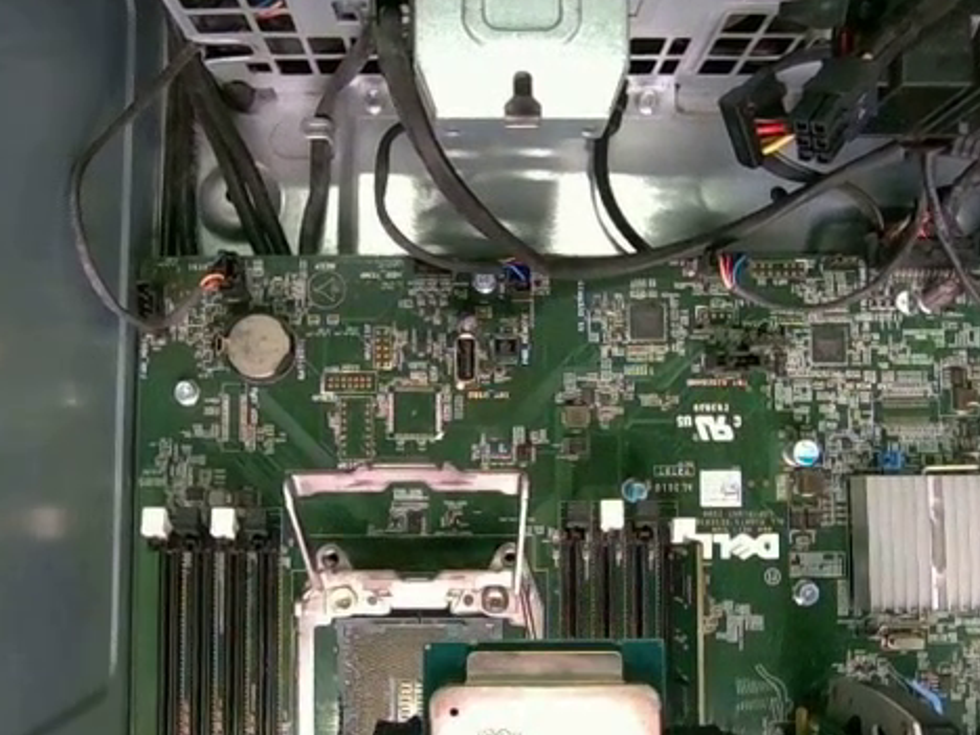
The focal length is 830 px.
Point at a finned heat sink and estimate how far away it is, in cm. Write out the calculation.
Location: (930, 539)
Edge pixels: (930, 474), (933, 613)
Size in the image = √((933 - 930)² + (613 - 474)²) = 139 px
Physical size ≈ 4.2 cm
Distance = focal length × physical size / size in the image = 830 × 4.2 / 139 = 25.1 cm
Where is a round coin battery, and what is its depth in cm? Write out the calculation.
Location: (254, 344)
Edge pixels: (234, 320), (285, 372)
Size in the image = √((285 - 234)² + (372 - 320)²) = 73 px
Physical size ≈ 2.3 cm
Distance = focal length × physical size / size in the image = 830 × 2.3 / 73 = 26.2 cm
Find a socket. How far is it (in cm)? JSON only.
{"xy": [369, 641], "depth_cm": 25.5}
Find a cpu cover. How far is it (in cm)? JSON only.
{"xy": [415, 478], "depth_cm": 25.9}
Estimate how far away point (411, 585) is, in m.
0.252
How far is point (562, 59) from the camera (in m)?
0.185
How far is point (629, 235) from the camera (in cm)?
27.0
